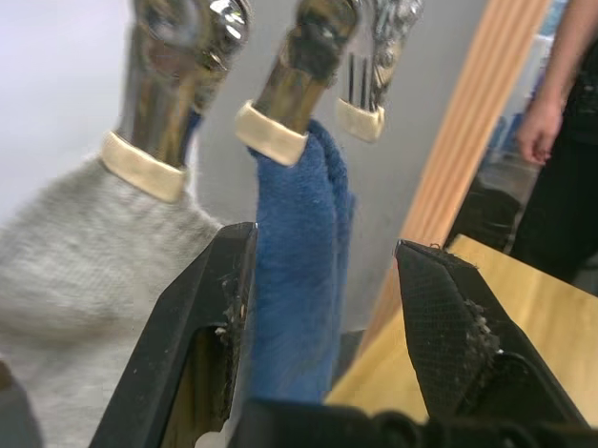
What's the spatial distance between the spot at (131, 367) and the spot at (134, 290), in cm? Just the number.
4.5
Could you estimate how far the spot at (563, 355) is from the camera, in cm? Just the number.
32.5
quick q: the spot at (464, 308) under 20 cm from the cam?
Yes
